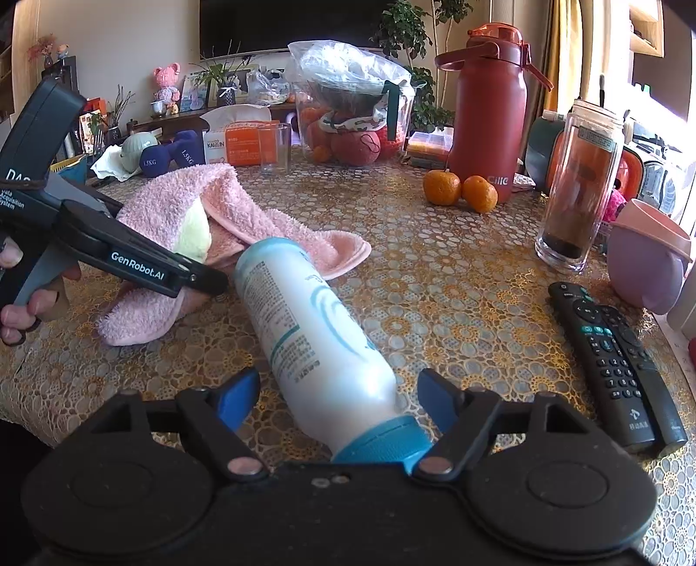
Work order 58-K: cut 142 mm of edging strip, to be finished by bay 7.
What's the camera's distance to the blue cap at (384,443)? 4.2 inches
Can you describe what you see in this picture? A cluttered table with a patterned cloth holds a white and blue bottle, a pink towel, a large red flask, two oranges, cups and remote controls, while a hand holds a black gripper tool at the left.
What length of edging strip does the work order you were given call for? The work order calls for 142 mm of edging strip.
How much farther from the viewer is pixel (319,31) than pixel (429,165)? 32.0 inches
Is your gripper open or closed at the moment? It is open.
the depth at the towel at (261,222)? 9.2 inches
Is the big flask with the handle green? No, it's red.
